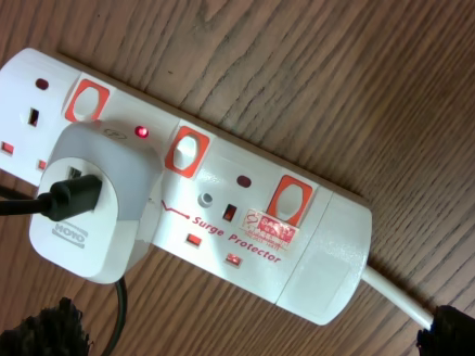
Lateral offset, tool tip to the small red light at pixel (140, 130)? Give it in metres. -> left: 0.059
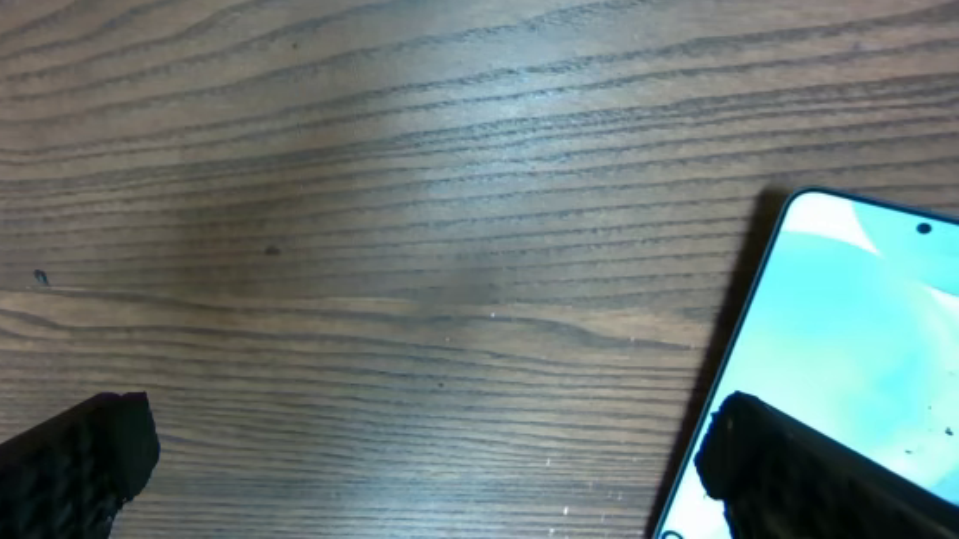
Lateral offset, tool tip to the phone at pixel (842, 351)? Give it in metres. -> right: 0.168
